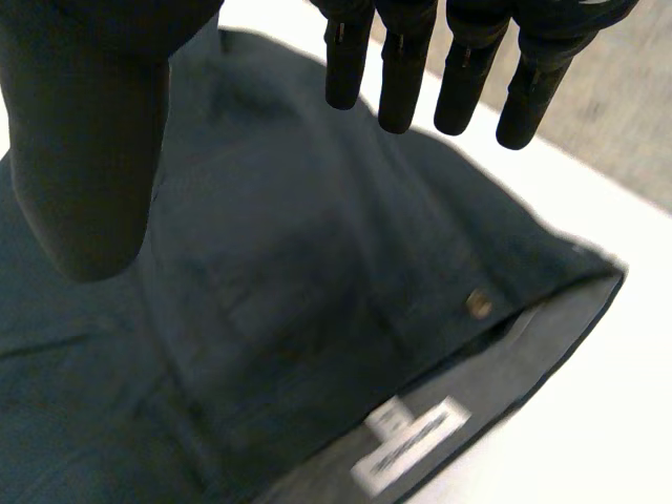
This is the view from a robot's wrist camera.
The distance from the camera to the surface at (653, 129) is 55.0 cm.
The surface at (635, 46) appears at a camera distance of 52.8 cm.
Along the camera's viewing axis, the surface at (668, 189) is 55.8 cm out.
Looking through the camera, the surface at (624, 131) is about 57.4 cm away.
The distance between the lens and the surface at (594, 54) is 56.4 cm.
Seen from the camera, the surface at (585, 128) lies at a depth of 60.5 cm.
